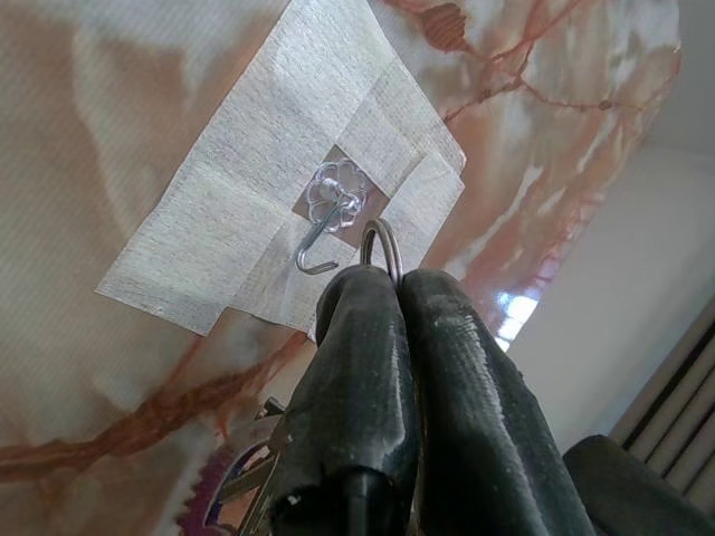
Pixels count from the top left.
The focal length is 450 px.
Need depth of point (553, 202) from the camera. approx. 24.2 cm
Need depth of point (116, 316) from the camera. approx. 11.5 cm
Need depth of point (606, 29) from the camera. approx. 21.2 cm
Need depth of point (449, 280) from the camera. approx. 8.7 cm
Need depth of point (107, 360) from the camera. approx. 11.9 cm
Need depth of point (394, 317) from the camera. approx. 7.2 cm
